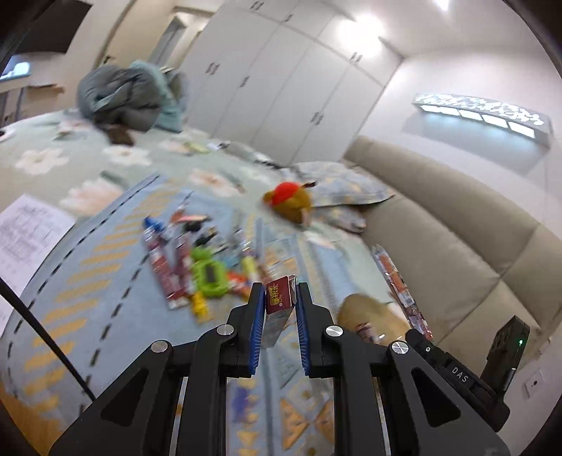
[INFO] Euclidean the pillow near column 340, row 184–the brown plush toy near column 289, row 200: 43 cm
[INFO] the brown plush toy near column 289, row 200 width (real): 18 cm
